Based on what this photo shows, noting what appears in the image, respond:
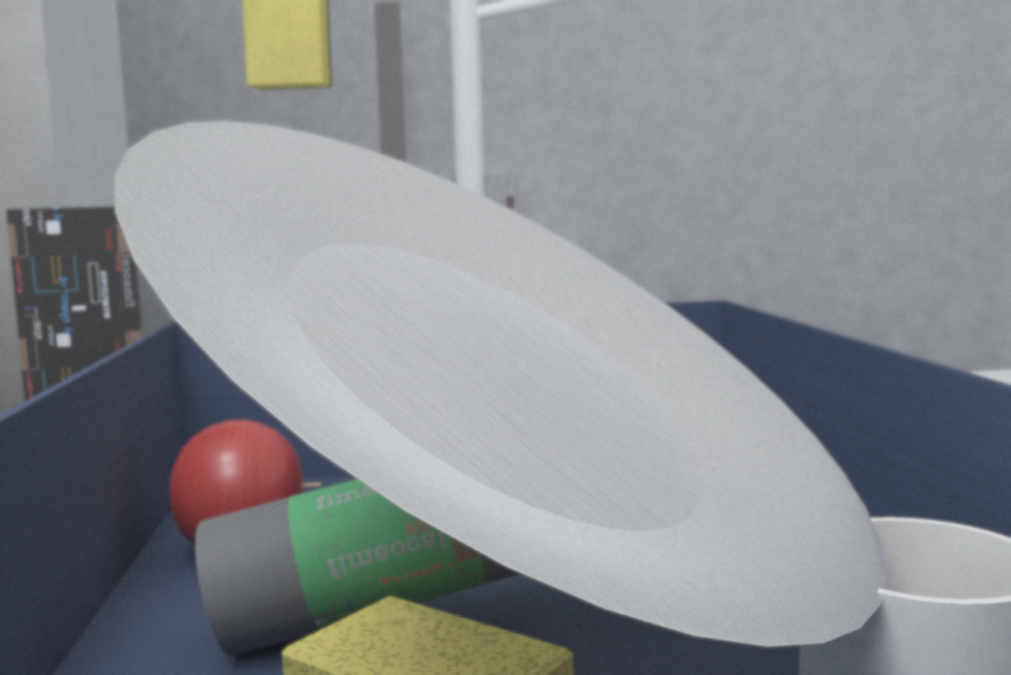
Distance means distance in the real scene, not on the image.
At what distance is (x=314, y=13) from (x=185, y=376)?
31.6cm

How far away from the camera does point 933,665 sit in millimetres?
276

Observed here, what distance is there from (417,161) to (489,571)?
333.0 centimetres

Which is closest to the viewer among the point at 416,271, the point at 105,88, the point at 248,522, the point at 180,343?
the point at 416,271

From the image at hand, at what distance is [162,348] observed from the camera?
24.99 inches

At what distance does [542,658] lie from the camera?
1.158 feet

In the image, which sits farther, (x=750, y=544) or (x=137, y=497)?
(x=137, y=497)

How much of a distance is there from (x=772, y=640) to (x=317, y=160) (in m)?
0.244

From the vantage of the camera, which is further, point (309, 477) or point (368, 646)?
point (309, 477)

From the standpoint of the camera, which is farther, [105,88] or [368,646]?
[105,88]

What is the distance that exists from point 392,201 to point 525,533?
200mm

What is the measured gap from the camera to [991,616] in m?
0.272

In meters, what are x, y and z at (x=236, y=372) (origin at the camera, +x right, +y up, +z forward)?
(-0.058, -0.008, 0.209)

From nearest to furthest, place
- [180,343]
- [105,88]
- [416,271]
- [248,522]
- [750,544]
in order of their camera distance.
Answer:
1. [750,544]
2. [416,271]
3. [248,522]
4. [180,343]
5. [105,88]

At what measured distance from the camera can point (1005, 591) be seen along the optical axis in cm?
32.0

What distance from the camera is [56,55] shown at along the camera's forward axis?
63.91 inches

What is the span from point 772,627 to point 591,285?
215 millimetres

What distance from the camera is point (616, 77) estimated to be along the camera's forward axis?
3.397 meters

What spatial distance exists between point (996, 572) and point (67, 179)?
64.71 inches

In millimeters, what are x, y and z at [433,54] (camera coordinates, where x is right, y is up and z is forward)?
(-264, 1032, 3574)

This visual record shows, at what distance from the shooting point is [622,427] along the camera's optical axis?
0.336 metres

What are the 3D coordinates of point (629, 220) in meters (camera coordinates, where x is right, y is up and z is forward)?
(0.440, 0.414, 3.454)

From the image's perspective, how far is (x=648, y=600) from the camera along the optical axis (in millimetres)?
219
